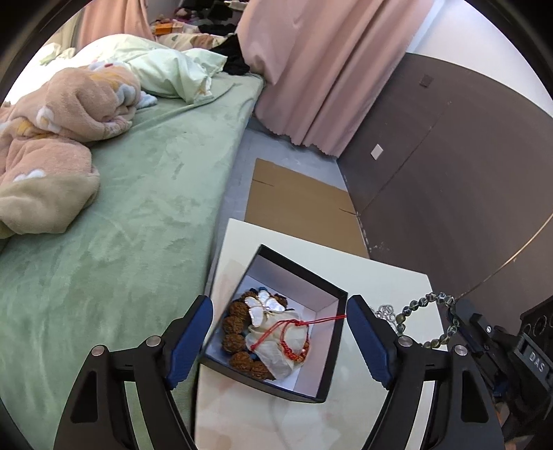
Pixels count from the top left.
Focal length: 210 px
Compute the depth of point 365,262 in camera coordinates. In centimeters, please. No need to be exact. 34 centimeters
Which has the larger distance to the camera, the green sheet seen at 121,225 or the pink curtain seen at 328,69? the pink curtain
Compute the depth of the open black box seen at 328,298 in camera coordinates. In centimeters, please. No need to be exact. 22 centimeters
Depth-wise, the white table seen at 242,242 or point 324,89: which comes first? the white table seen at 242,242
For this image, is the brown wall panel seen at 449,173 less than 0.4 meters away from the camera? no
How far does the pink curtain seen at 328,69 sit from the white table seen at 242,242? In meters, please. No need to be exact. 1.38 meters
